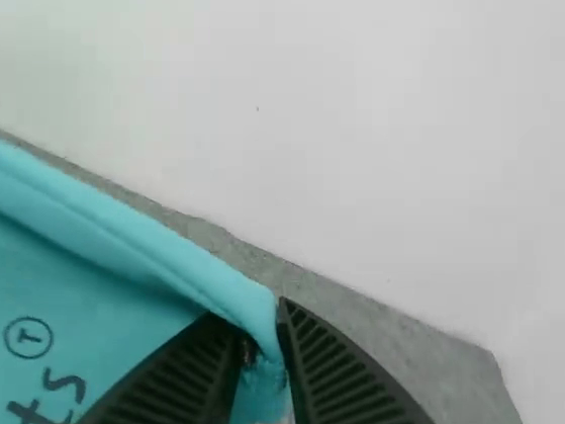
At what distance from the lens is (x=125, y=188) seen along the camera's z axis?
43.4cm

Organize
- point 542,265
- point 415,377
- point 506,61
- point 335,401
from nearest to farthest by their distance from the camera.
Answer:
1. point 335,401
2. point 506,61
3. point 415,377
4. point 542,265

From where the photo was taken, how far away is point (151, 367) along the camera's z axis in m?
0.094

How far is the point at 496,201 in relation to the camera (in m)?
0.455

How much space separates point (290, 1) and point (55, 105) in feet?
0.715

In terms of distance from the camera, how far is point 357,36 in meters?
0.373

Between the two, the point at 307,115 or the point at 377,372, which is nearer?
the point at 377,372

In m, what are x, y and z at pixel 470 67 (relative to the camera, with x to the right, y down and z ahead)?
(0.159, -0.122, 0.383)

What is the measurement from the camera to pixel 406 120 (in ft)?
1.351

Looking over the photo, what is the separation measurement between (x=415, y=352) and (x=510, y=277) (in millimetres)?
155

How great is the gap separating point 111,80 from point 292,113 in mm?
155

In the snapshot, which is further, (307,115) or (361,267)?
(361,267)

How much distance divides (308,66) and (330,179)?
4.40 inches

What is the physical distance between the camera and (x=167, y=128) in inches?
16.57

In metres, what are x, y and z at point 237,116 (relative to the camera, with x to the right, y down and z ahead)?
(-0.041, -0.085, 0.414)

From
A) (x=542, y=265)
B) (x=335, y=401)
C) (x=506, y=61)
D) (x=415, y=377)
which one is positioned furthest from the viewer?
(x=542, y=265)

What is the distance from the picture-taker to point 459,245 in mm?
487

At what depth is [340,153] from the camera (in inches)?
16.99

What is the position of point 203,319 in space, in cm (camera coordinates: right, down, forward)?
(-2.0, 2.7, 11.4)

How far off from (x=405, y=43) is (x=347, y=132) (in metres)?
0.089

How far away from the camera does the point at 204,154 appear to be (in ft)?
1.431

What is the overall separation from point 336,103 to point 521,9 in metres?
0.162

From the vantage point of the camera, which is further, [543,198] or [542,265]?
[542,265]
